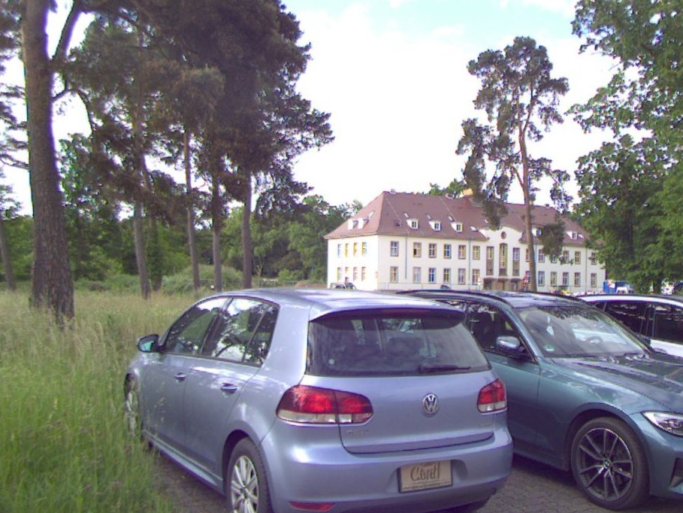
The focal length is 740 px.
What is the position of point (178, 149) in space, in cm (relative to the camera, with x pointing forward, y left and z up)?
(5141, 1110, 701)

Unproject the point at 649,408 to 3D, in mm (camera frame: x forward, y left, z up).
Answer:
(4966, -2119, -1005)

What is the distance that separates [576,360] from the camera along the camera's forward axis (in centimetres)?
551

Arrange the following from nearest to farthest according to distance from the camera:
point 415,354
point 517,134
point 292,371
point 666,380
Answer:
1. point 292,371
2. point 415,354
3. point 666,380
4. point 517,134

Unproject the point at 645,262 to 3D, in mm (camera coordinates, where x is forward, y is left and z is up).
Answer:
(72982, -30538, -624)

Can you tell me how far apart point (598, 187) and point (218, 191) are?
2938 inches

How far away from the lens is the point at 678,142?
4751 centimetres

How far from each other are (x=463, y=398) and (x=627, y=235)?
79.5 metres

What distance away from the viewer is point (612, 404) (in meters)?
5.14

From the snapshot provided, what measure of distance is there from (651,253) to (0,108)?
57711 mm

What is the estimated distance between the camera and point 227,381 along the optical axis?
14.8 ft

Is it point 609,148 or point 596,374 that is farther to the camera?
point 609,148

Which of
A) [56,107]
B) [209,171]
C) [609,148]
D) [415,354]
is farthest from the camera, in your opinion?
[609,148]

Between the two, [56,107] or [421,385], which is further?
[56,107]

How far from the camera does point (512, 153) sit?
207 ft

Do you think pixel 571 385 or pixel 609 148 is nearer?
pixel 571 385

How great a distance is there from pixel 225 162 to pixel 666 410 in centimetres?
784

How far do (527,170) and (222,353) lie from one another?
6086 cm

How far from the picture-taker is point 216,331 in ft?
16.8

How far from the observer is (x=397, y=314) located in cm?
444

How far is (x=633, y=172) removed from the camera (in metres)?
74.4

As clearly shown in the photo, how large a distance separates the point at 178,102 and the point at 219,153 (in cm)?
268

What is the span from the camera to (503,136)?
2449 inches
